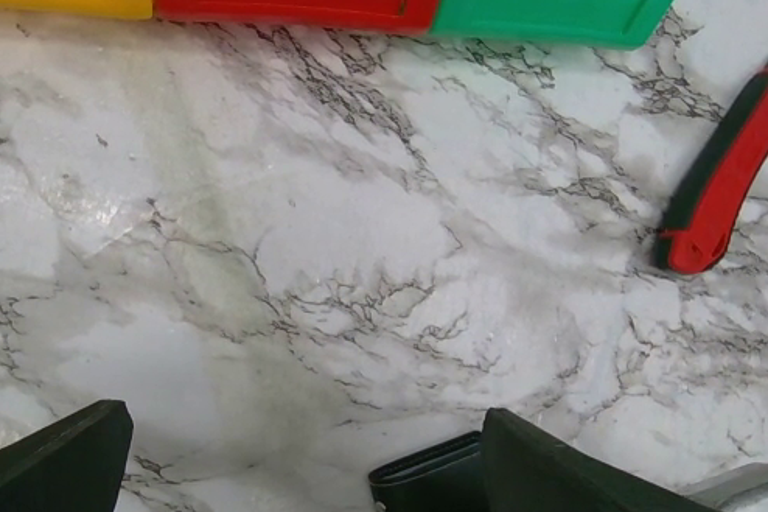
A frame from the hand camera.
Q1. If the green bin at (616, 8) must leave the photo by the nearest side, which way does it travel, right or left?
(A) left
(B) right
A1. B

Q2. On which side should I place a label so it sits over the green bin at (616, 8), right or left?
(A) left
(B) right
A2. B

